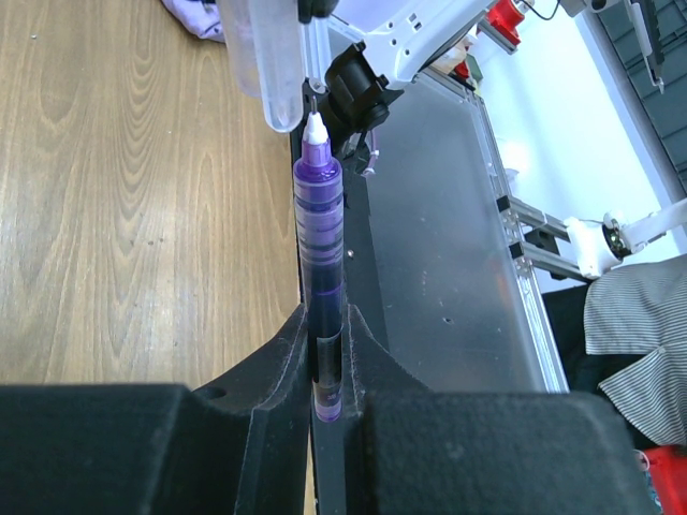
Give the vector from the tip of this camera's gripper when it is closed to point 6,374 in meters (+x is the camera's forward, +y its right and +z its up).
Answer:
(0.145, -0.234, -0.061)

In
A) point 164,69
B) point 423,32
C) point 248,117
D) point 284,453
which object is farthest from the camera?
point 248,117

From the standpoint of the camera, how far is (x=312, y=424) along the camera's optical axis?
43.1cm

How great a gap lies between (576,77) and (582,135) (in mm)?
350

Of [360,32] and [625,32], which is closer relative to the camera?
[360,32]

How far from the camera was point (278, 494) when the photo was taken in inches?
2.84

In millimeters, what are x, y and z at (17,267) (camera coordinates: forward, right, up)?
(321, -254, -4)

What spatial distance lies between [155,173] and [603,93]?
8.161 feet

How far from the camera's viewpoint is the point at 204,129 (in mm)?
484

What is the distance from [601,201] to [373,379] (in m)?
2.448

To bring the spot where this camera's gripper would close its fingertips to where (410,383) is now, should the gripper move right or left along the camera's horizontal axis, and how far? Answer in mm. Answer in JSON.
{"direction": "right", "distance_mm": 19}

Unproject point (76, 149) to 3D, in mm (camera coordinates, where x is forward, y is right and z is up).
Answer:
(383, -248, 104)

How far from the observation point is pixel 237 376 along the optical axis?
0.086 metres

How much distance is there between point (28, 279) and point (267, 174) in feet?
0.906

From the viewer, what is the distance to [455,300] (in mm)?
668

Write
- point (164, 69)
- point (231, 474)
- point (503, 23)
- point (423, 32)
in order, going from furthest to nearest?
point (503, 23), point (164, 69), point (423, 32), point (231, 474)

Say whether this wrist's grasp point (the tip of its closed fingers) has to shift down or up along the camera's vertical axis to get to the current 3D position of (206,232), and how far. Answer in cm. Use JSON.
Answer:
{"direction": "up", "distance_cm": 5.0}

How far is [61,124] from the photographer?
1.253 feet

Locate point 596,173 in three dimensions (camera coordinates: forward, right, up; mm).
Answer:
(2172, 1303, 466)

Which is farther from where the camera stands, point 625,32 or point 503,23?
point 625,32

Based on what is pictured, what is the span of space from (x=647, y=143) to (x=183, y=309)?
2.361 metres

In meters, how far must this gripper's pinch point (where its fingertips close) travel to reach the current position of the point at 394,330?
0.419

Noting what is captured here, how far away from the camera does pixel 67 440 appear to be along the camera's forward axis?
0.031 metres

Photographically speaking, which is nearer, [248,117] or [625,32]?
[248,117]

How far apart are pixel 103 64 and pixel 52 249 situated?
21.6 centimetres

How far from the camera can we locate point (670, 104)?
6.389 feet

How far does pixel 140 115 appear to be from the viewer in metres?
0.437
